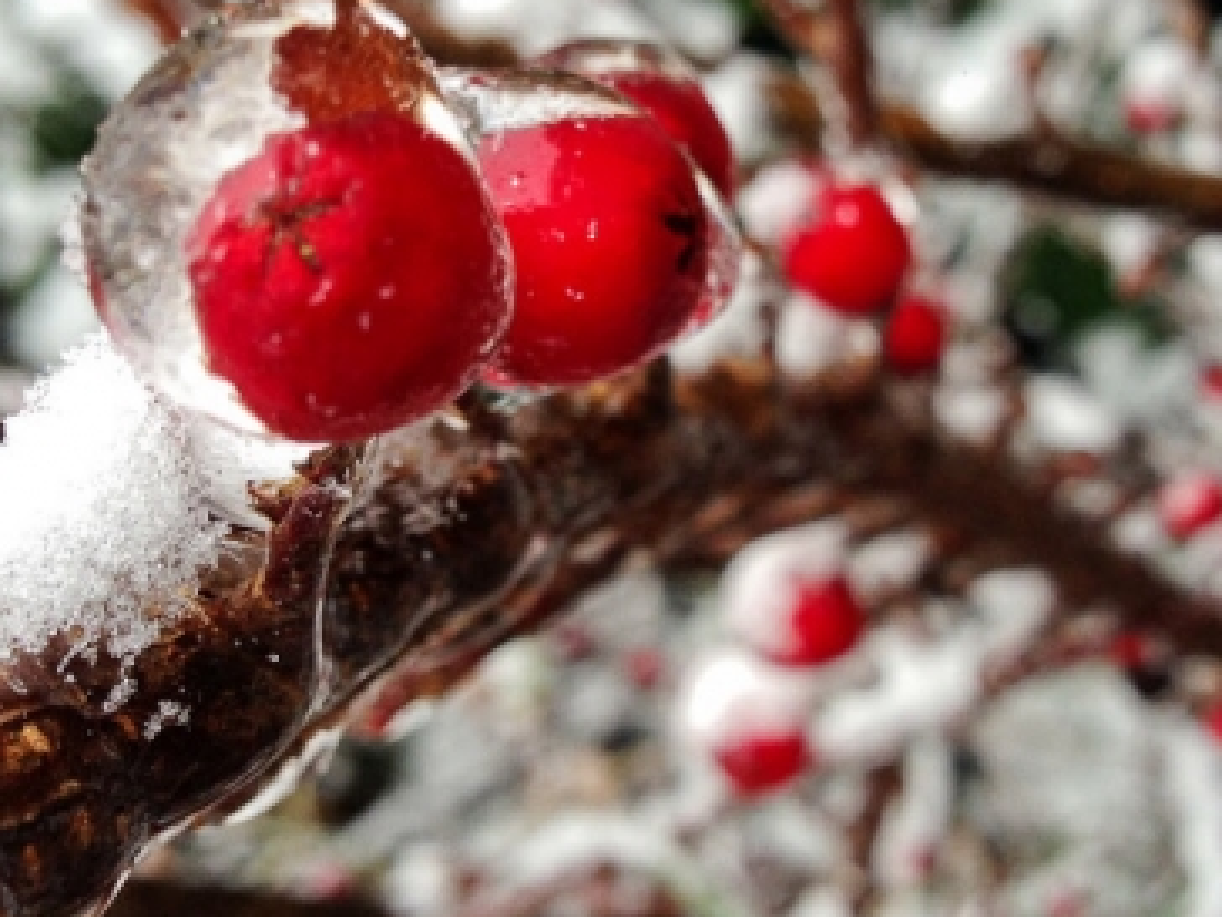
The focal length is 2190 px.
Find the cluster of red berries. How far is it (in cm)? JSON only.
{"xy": [401, 220], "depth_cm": 5.3}
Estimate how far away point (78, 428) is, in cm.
5.8
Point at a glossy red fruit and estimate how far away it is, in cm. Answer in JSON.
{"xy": [347, 277], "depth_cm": 5.2}
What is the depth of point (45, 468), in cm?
5.7
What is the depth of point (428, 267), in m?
0.05
